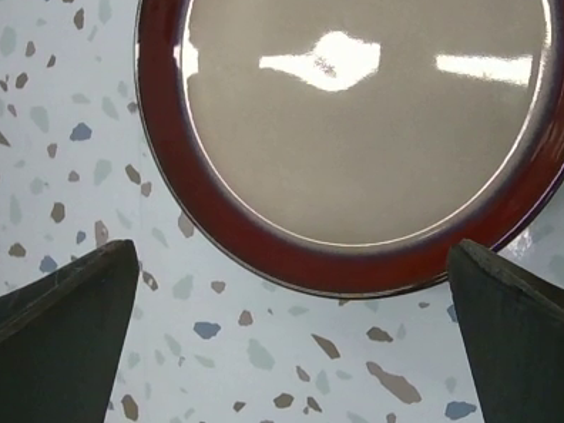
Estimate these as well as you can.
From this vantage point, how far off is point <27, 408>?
9.3 cm
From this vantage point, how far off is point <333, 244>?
24.9 cm
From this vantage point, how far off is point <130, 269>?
14.5 cm
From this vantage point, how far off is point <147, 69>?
27.3 cm
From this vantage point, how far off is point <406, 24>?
21.9 cm
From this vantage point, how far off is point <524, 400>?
10.0 cm
